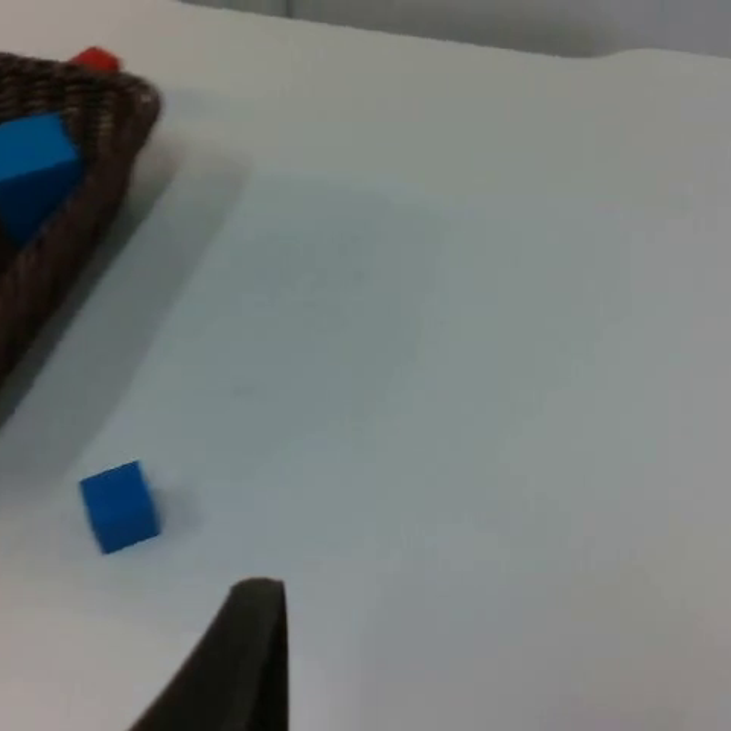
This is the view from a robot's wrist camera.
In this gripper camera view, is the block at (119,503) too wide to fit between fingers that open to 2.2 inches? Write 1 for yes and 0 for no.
0

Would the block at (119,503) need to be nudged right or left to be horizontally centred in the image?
Right

